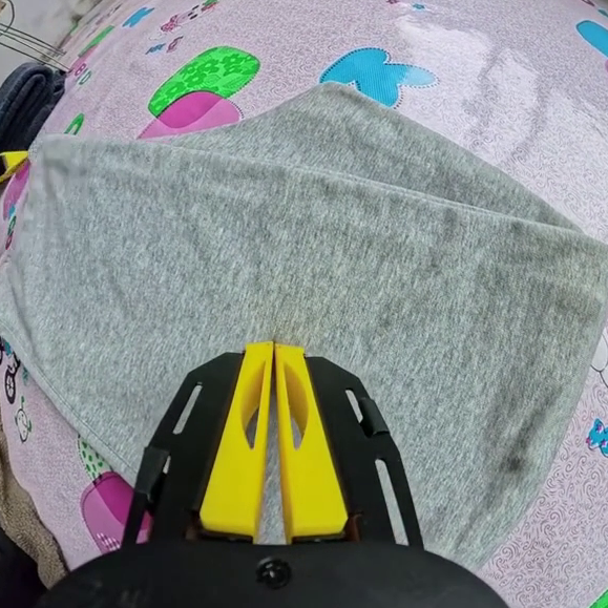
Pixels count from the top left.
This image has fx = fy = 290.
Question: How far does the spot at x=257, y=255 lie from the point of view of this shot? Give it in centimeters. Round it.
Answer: The spot at x=257, y=255 is at a depth of 27 centimeters.

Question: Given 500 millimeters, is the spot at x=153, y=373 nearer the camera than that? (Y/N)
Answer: Y

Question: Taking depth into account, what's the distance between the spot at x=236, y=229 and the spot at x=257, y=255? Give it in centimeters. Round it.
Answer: From the spot at x=236, y=229 to the spot at x=257, y=255 it is 4 centimeters.

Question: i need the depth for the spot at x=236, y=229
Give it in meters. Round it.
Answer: The spot at x=236, y=229 has a depth from the camera of 0.28 meters.

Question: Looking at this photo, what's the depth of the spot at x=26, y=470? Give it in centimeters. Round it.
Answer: The distance between the lens and the spot at x=26, y=470 is 37 centimeters.

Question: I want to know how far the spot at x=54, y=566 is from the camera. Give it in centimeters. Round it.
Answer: In this image, the depth of the spot at x=54, y=566 is roughly 26 centimeters.

